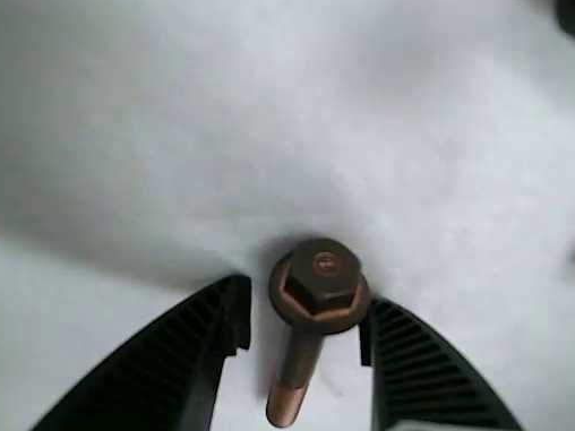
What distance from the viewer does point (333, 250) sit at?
0.109 metres

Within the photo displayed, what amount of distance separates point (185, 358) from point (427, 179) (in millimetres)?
58

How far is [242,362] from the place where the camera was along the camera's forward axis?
13.5cm

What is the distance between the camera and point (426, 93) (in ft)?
0.287

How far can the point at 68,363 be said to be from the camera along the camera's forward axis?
13.3 centimetres

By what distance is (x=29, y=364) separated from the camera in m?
0.134

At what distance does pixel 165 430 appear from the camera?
3.23 inches

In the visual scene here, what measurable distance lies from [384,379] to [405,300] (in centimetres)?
3.2

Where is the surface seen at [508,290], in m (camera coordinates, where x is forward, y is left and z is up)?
(0.119, -0.051, -0.017)

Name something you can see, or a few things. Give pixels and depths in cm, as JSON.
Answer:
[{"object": "bolt", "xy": [320, 283], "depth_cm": 10.5}]

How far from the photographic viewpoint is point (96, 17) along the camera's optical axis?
0.079m

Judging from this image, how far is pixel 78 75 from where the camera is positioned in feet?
0.278

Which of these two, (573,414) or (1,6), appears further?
(573,414)

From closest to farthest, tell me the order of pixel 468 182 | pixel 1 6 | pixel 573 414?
pixel 1 6 → pixel 468 182 → pixel 573 414

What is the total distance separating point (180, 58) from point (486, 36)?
0.050m

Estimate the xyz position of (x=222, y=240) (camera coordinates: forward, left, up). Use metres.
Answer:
(0.108, 0.014, -0.005)

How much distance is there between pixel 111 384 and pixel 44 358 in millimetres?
52

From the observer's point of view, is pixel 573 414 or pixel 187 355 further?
pixel 573 414
